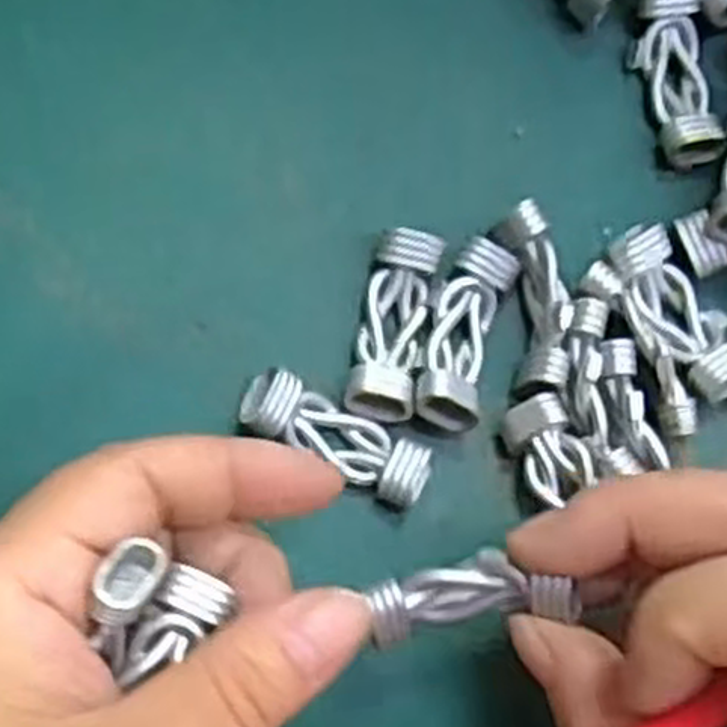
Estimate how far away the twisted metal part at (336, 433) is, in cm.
27.3
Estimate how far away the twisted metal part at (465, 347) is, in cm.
27.6
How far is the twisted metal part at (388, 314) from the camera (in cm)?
27.7
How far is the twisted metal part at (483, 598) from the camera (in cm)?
24.3
